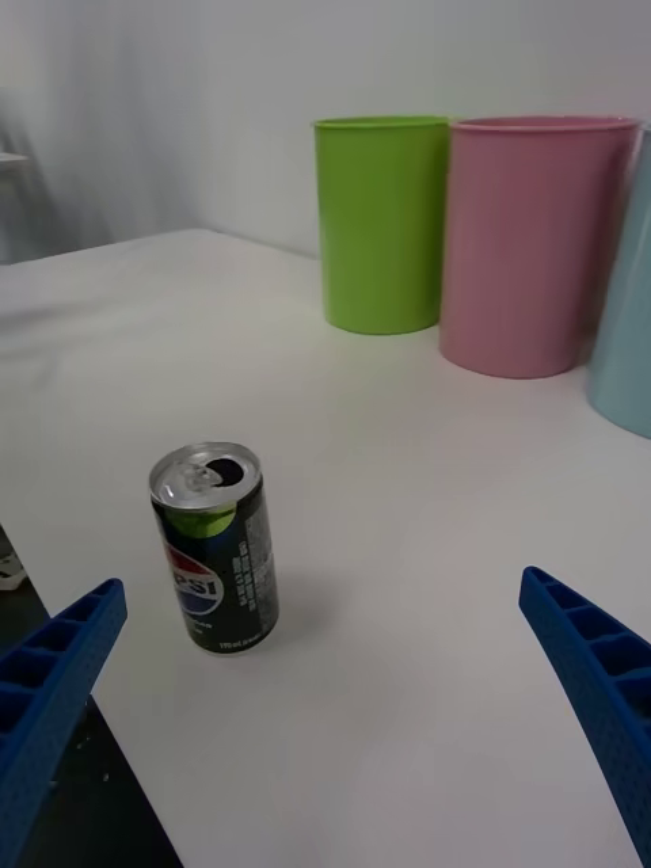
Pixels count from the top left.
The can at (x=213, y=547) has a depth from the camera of 0.24 meters.
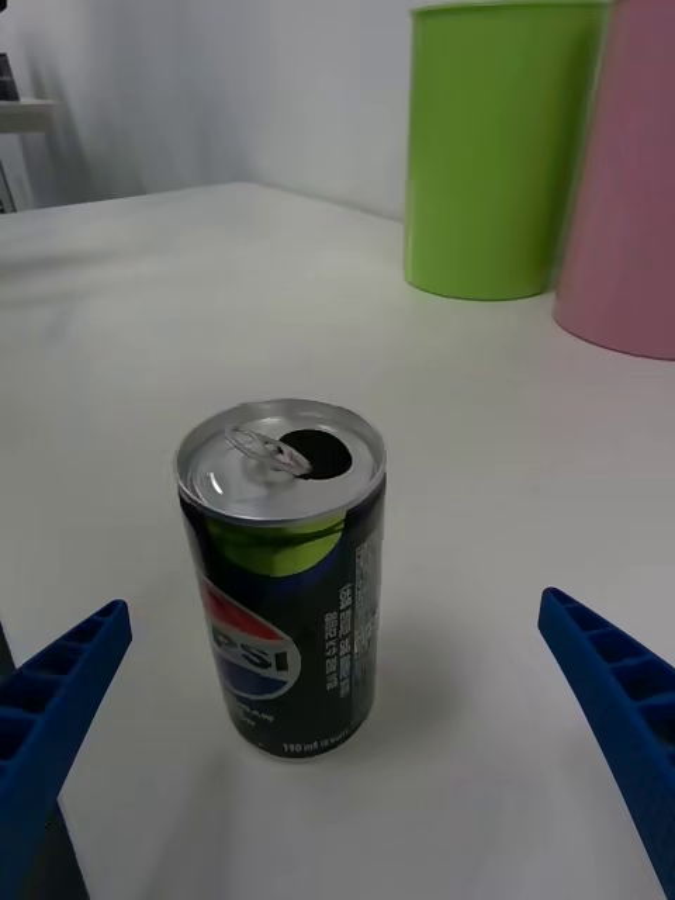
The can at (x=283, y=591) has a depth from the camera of 0.13 meters.
